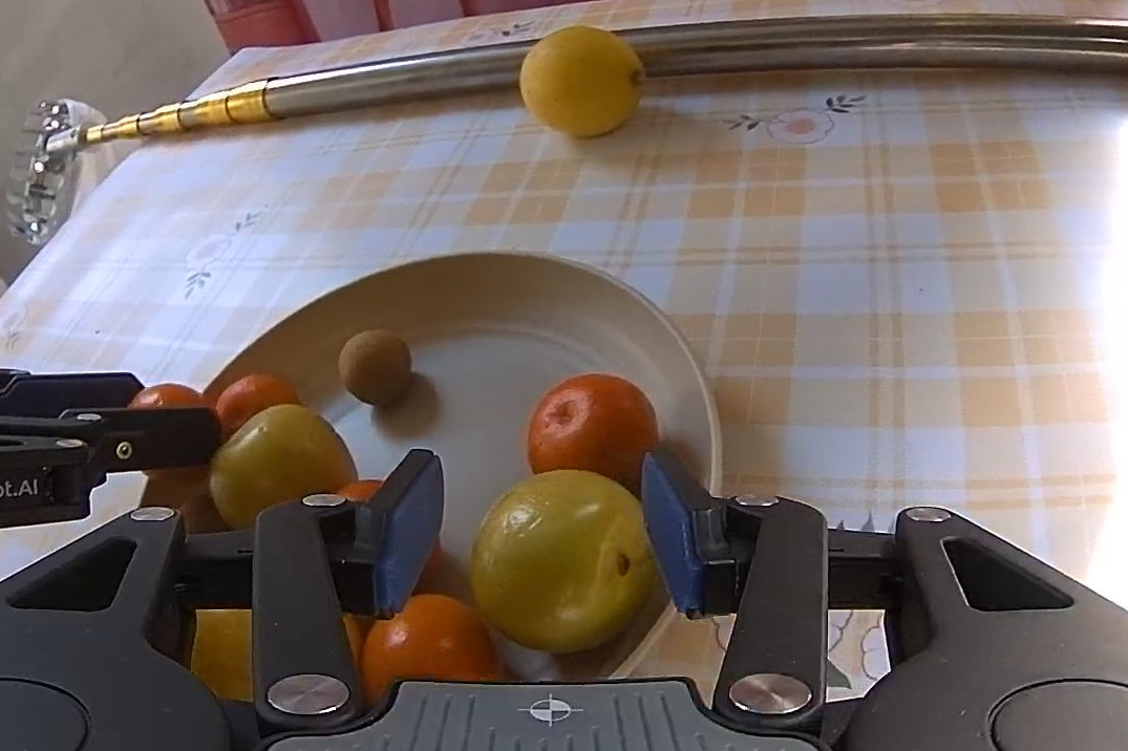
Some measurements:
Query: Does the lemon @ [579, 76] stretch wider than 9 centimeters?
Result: no
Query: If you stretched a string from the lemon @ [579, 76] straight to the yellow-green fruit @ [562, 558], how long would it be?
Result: 24.4 centimeters
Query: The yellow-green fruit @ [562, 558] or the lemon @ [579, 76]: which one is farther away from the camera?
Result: the lemon
